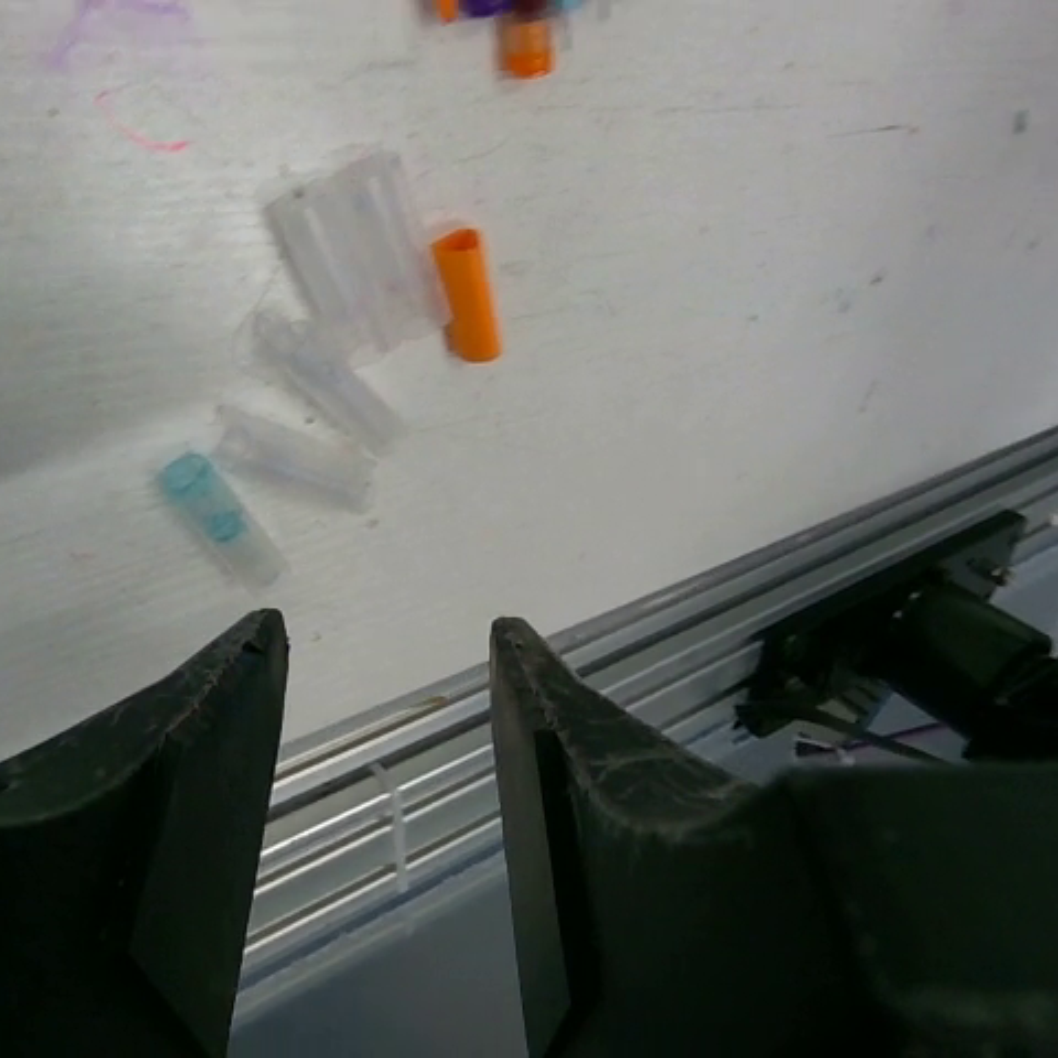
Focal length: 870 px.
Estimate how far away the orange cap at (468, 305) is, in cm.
20.7
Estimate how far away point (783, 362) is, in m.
0.296
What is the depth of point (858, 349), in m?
0.316
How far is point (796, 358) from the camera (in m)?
0.298
